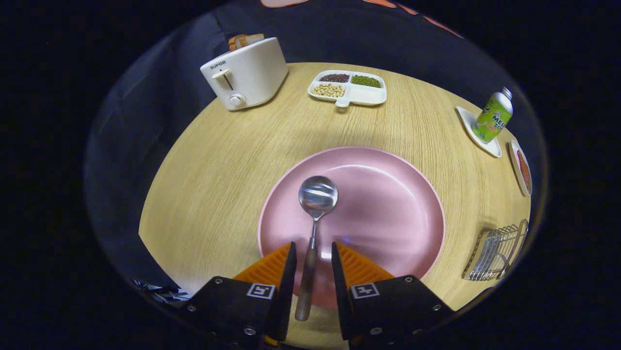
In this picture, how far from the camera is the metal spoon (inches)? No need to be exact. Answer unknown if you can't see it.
roughly 7 inches
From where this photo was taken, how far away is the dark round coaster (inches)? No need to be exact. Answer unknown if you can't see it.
unknown
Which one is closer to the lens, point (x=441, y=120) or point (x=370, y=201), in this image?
point (x=370, y=201)
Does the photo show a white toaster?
yes
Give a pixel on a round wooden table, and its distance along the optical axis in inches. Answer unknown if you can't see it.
(x=218, y=170), 10 inches
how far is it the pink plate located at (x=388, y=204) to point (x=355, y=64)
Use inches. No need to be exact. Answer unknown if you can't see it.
roughly 22 inches
